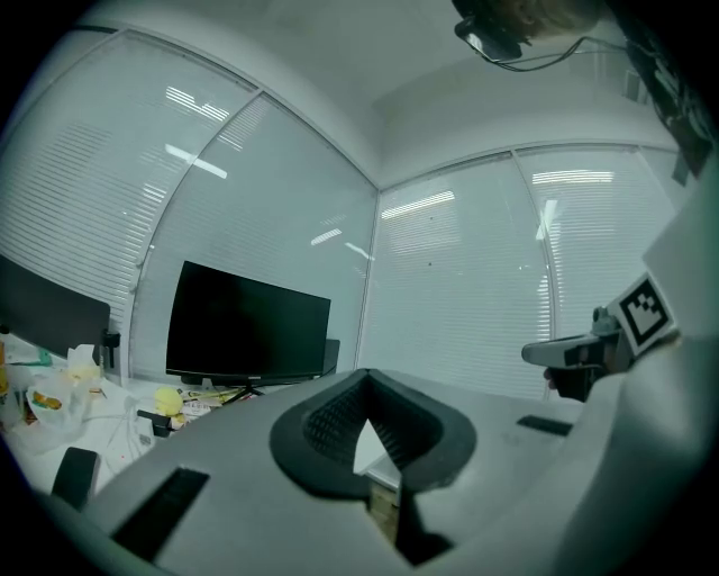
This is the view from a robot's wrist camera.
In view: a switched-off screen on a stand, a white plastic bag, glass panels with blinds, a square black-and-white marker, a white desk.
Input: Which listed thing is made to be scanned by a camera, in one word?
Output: Marker
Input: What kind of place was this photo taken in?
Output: It looks like an office with glass partitions and blinds.
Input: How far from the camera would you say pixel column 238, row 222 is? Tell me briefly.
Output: 25.8 inches or so.
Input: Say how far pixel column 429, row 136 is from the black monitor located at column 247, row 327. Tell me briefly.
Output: About 83.5 inches apart.
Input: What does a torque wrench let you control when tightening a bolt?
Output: How much twisting force is applied
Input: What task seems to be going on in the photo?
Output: Someone seems to be holding up a gripper device, with nothing clearly grasped yet.
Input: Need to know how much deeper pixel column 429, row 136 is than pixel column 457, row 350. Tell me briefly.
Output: 18.7 inches.
